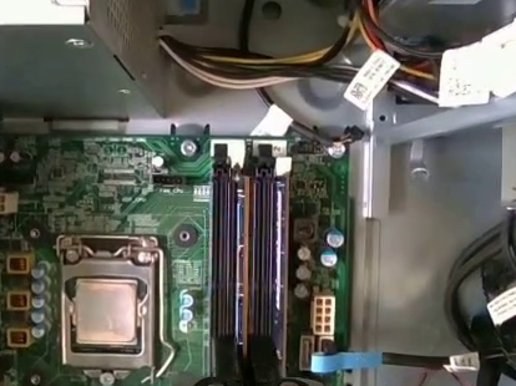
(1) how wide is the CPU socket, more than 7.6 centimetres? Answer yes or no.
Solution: No.
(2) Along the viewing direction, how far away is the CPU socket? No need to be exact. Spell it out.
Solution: Twenty-four centimetres.
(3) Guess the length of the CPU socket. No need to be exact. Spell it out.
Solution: Seven centimetres.
